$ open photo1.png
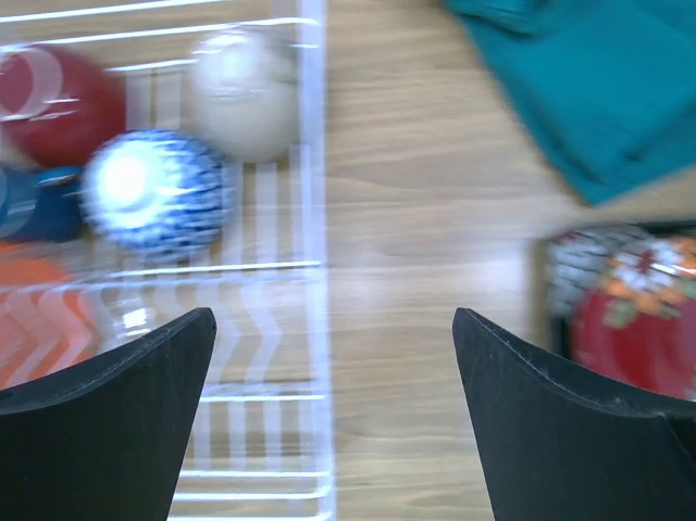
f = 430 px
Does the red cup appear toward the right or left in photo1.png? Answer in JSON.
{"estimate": "left"}

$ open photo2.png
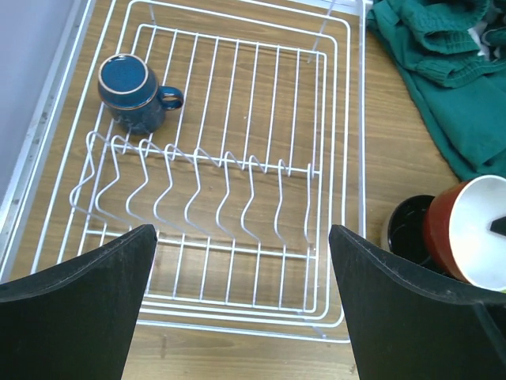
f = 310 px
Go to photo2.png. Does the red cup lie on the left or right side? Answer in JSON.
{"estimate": "right"}

